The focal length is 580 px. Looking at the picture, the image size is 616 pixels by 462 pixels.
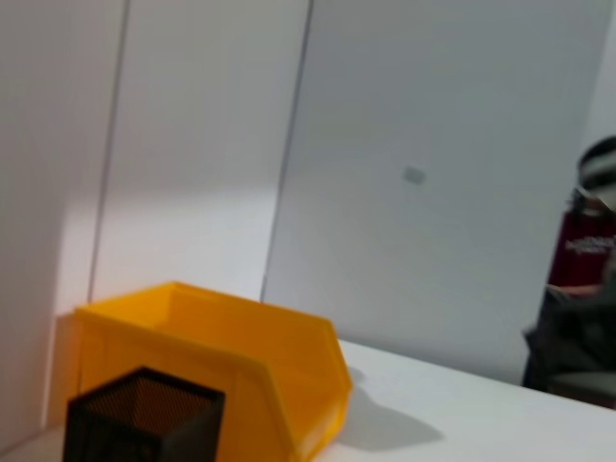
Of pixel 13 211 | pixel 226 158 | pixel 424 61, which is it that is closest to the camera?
pixel 13 211

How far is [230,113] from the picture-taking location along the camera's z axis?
2.299 feet

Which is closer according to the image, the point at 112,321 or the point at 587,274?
the point at 112,321

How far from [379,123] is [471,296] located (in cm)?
27.7

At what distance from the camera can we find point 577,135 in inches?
29.76

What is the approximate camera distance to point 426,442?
0.600 meters

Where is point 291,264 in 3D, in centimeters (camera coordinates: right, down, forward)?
(-1.6, 4.7, 90.6)

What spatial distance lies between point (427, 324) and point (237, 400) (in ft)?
1.516

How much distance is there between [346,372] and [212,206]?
0.273m

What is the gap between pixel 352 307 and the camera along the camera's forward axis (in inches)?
34.80

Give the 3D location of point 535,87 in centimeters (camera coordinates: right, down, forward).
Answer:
(30.3, -19.0, 76.6)

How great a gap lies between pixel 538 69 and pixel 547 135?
85 mm

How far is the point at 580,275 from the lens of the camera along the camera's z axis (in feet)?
7.626

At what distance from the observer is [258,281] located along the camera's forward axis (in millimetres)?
900

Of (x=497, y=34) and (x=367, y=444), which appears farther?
(x=497, y=34)

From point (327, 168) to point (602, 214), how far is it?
71.36 inches

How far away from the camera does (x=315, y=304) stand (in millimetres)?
902

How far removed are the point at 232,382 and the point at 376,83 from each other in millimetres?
527

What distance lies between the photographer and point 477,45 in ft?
2.568

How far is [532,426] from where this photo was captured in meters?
0.671

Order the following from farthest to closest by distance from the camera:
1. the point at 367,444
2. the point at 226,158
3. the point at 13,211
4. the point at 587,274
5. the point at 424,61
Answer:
the point at 587,274 → the point at 424,61 → the point at 226,158 → the point at 367,444 → the point at 13,211

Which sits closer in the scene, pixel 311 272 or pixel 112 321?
pixel 112 321

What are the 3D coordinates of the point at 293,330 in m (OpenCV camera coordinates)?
(-0.008, 0.093, 0.563)
